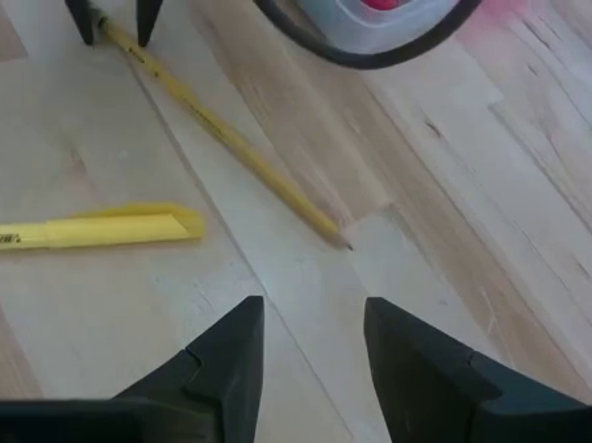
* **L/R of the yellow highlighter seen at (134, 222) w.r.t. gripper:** left
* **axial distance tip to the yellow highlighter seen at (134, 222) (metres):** 0.08
